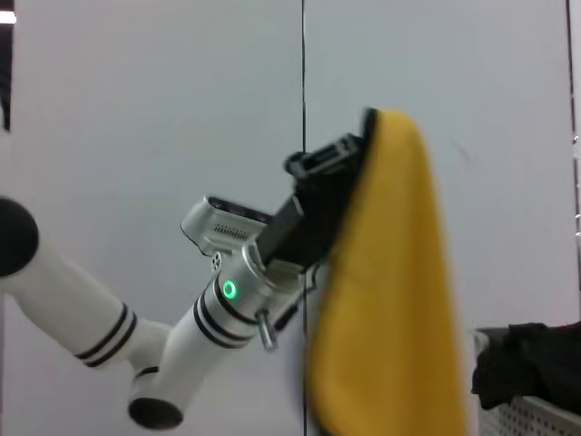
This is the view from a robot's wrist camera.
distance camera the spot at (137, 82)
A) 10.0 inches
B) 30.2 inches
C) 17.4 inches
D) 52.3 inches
B) 30.2 inches
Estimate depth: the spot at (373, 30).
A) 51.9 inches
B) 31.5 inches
B) 31.5 inches
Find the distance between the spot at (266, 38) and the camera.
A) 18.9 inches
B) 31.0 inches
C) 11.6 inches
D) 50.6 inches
B) 31.0 inches
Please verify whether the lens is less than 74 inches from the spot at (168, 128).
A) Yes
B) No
A) Yes
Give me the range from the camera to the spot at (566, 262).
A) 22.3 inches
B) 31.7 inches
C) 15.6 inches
B) 31.7 inches
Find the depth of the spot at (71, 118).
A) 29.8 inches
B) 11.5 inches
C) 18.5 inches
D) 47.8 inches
A) 29.8 inches
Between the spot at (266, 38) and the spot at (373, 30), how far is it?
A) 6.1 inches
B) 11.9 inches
A) 6.1 inches
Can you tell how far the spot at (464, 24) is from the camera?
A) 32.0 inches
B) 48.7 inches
A) 32.0 inches
